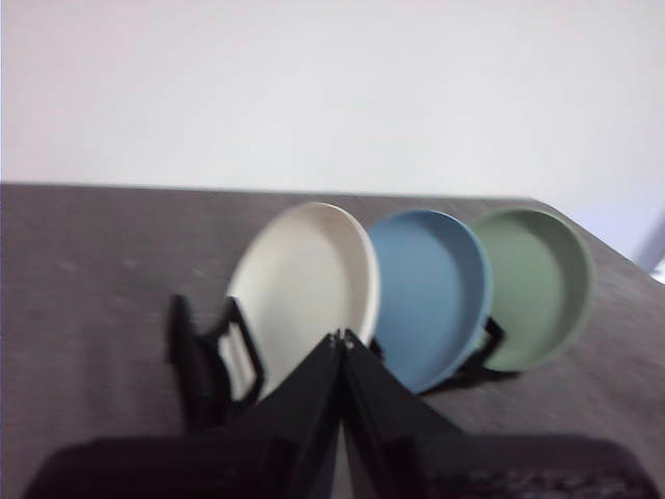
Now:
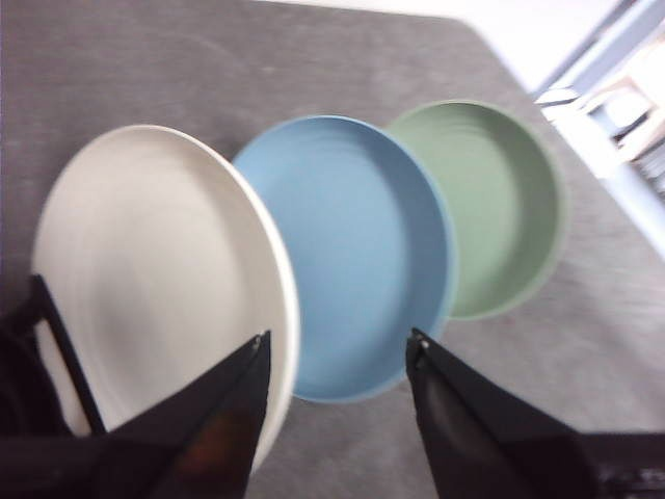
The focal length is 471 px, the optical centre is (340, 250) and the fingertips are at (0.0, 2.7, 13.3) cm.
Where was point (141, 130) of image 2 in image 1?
[303, 208]
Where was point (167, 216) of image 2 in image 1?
[310, 259]
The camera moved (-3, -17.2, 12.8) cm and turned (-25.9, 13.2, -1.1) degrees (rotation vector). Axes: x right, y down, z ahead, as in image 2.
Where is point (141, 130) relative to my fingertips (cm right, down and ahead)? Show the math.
In image 1: (303, 208)
Lens distortion: small
Without the rotation = (303, 208) rotated by (25.9, -13.2, 1.1) degrees = (175, -45)
Parallax in y = -45 − 130 = -175 px
Pixels from centre = -45 − 250 = -295 px
Depth = (focal length × move down − pixels from centre × move ahead) / parallax = (471 × (-17.2) − (-295) × 12.8) / (-175) = (-8101.2 − (-3776)) / (-175) = -4325.2 / (-175) = 24.7 cm
Right of the camera ≈ -10.3 cm
Down from the camera ≈ -6.2 cm
Offset = (right, down, depth) − fingertips = (-10.3, -6.2, 24.7) − (0.0, 2.7, 13.3) = (-10.3, -8.9, 11.4) cm
Between the fingers? no
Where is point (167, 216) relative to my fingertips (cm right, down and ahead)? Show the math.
In image 1: (310, 259)
Lens distortion: small
Without the rotation = (310, 259) rotated by (25.9, -13.2, 1.1) degrees = (188, 24)
Parallax in y = 24 − 216 = -192 px
Pixels from centre = 24 − 250 = -226 px
Depth = (focal length × move down − pixels from centre × move ahead) / parallax = (471 × (-17.2) − (-226) × 12.8) / (-192) = (-8101.2 − (-2892.8)) / (-192) = -5208.4 / (-192) = 27.1 cm
Right of the camera = (x − centre x) × depth / focal length = (167 − 340) × 27.1 / 471 = -10.0 cm
Down from the camera = (y − centre y) × depth / focal length = (216 − 250) × 27.1 / 471 = -2.0 cm
Offset = (right, down, depth) − fingertips = (-10.0, -2.0, 27.1) − (0.0, 2.7, 13.3) = (-10.0, -4.7, 13.8) cm
Between the fingers? no
